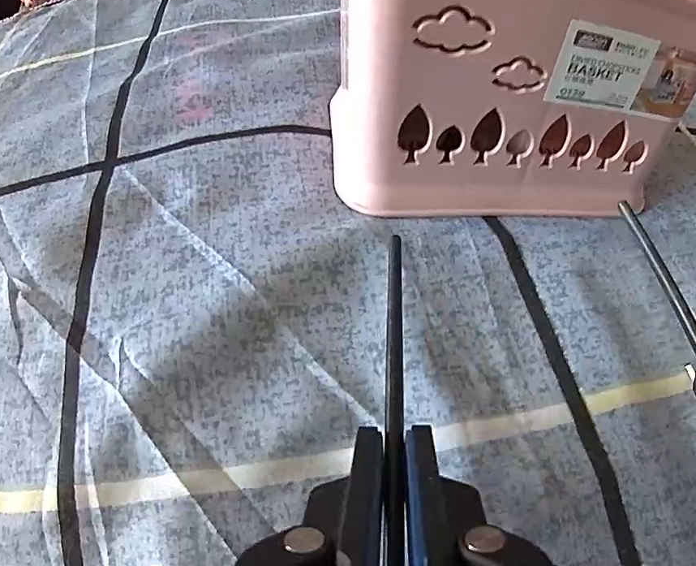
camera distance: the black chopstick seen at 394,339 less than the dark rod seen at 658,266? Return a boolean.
True
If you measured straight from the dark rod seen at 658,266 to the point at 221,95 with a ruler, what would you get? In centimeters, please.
22.6 centimeters.
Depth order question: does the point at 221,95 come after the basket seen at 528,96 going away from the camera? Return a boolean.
True
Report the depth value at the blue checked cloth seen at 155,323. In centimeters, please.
16.1 centimeters.
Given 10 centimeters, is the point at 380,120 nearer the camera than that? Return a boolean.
False
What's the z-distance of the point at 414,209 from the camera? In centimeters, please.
19.7 centimeters.
